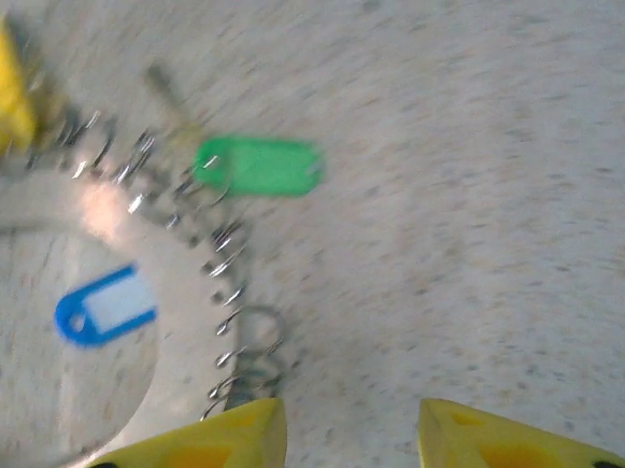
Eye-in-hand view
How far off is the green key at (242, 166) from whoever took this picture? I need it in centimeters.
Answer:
It's about 16.2 centimeters away.
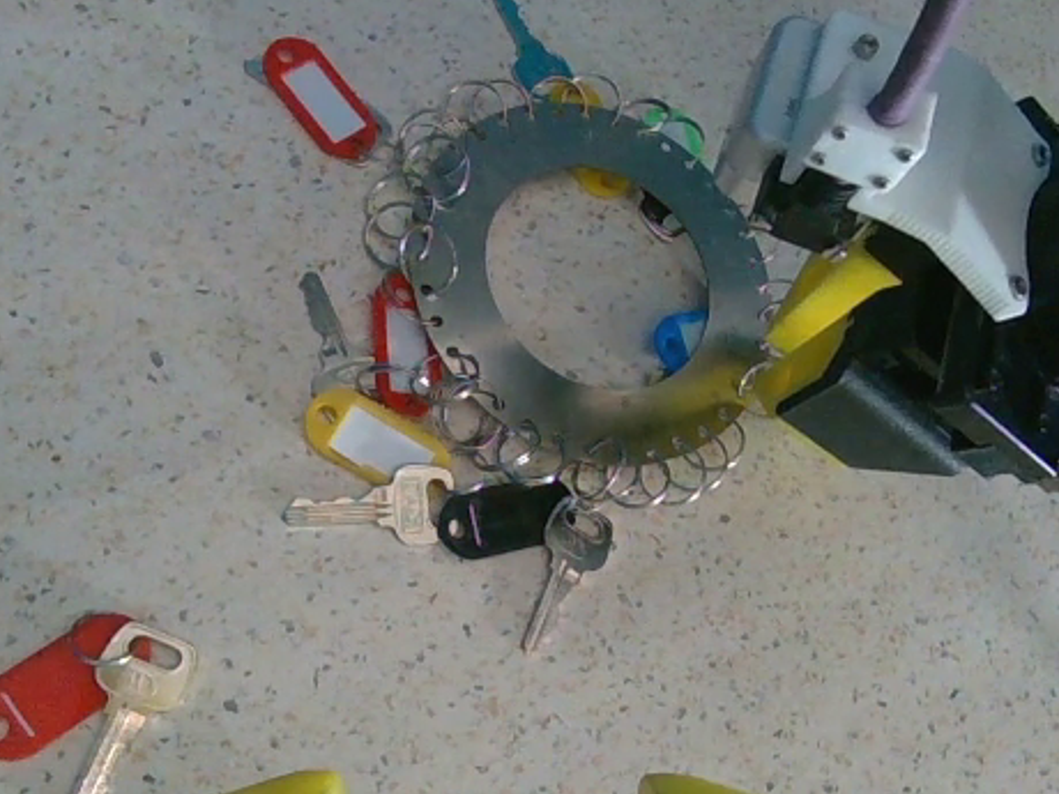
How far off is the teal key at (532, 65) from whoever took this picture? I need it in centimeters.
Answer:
It's about 34.2 centimeters away.
